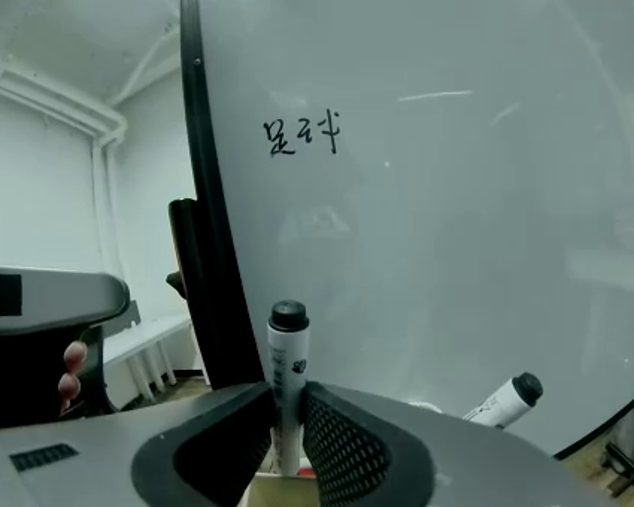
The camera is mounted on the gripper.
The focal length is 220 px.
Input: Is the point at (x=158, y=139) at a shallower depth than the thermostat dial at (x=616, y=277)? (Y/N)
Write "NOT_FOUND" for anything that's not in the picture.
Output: NOT_FOUND
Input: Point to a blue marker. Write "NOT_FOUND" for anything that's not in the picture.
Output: NOT_FOUND
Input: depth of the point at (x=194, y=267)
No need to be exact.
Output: 131 mm.
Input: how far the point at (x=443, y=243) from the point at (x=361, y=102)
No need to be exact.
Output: 101 mm.
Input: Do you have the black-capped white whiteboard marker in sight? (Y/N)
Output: Y.
